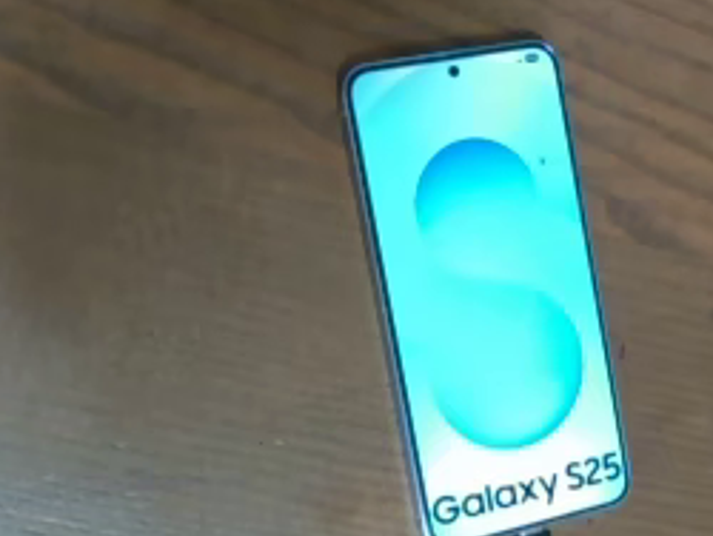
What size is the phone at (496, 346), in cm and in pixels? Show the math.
Real span ≈ 14.5 cm
Edges: (445, 51), (529, 529)
Span in the image = sqrt((529 - 445)^2 + (529 - 51)^2) = 485 px
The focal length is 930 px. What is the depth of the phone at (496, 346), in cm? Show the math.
Depth = focal length * real span / span in the image = 930 * 14.5 / 485 = 27.8 cm
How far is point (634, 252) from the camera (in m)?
0.299
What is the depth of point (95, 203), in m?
0.257
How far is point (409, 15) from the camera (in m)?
0.278
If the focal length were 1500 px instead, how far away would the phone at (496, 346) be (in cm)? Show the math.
Depth = focal length * real span / span in the image = 1500 * 14.5 / 485 = 44.8 cm
